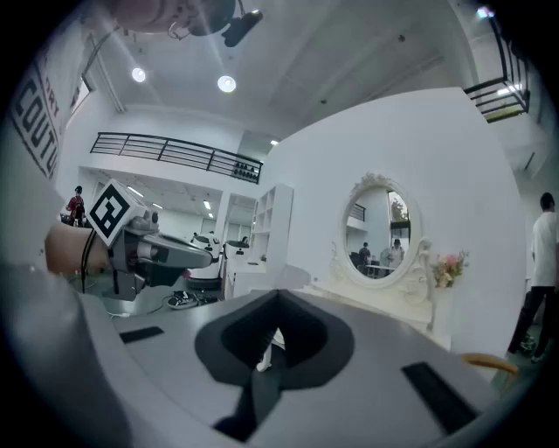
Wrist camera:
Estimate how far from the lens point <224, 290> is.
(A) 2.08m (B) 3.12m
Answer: A
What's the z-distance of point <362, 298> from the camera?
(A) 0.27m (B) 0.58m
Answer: B
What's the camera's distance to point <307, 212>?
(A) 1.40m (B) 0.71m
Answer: A
